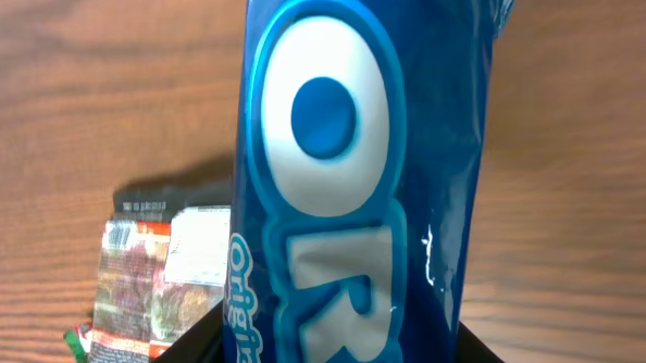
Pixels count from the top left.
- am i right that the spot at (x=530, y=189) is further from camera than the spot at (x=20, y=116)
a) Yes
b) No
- b
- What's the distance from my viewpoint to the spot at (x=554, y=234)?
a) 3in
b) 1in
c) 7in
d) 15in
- c
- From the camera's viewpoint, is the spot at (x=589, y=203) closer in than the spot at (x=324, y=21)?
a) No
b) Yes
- a
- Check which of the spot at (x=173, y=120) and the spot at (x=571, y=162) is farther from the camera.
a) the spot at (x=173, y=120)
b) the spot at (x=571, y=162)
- a
